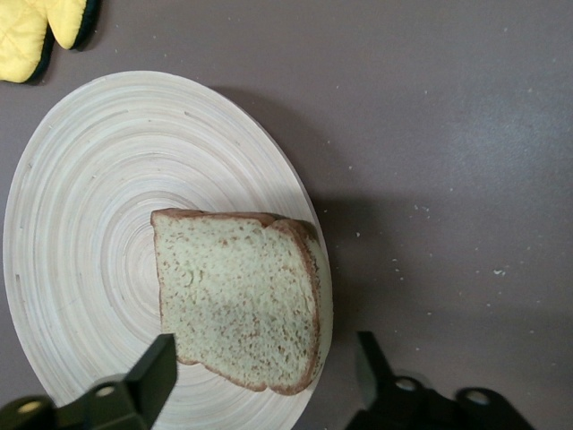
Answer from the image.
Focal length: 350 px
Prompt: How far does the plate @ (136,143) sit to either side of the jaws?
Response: 10.5 cm to the left, roughly.

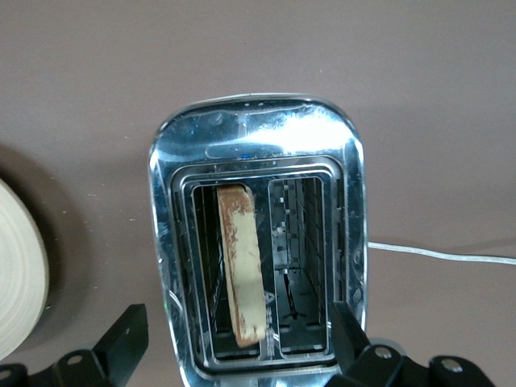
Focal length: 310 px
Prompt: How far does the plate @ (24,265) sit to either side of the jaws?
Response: 27.4 cm to the left, roughly.

